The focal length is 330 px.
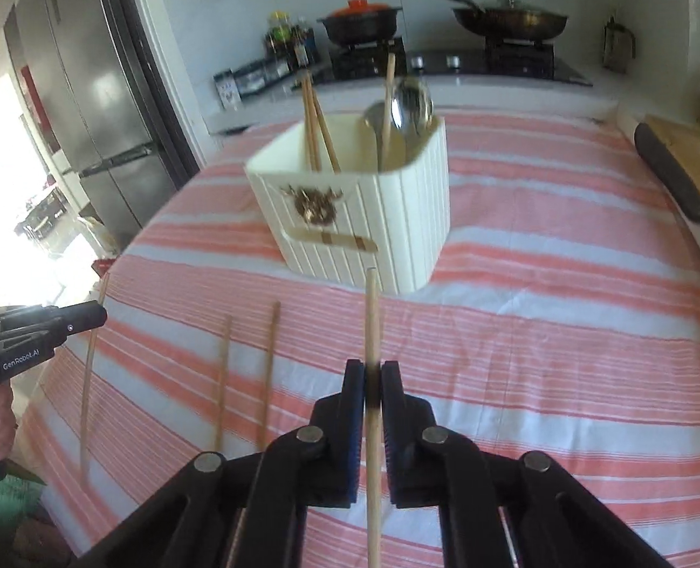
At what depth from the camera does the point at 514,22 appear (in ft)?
1.690

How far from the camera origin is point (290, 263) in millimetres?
340

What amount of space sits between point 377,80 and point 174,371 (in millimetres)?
704

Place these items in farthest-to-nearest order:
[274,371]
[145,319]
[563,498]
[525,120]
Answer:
[525,120] > [145,319] > [274,371] > [563,498]

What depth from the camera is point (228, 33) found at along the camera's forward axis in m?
0.773

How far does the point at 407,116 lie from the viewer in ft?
0.891

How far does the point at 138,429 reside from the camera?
0.832ft

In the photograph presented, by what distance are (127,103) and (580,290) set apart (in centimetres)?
117.9

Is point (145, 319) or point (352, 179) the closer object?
point (352, 179)

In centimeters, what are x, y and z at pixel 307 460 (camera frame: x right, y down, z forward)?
(-1.1, 4.1, 6.9)

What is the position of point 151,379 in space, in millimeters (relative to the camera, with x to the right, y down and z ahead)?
(-210, 99, 292)

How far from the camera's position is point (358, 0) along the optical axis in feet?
2.220

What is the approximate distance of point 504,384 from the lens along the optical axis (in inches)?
8.58

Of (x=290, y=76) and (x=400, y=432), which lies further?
(x=290, y=76)

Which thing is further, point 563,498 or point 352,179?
point 352,179

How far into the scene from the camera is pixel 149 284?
405 millimetres

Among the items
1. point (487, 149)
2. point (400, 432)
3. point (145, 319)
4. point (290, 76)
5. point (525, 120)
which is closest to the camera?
point (400, 432)

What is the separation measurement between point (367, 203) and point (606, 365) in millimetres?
228

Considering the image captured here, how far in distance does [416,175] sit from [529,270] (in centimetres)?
14.9

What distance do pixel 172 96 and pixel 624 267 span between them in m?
0.993

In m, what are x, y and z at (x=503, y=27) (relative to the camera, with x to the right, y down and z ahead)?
(0.350, -0.608, 0.543)

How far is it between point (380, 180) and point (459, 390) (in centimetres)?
16.0

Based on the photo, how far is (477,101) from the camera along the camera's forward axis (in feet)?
1.817
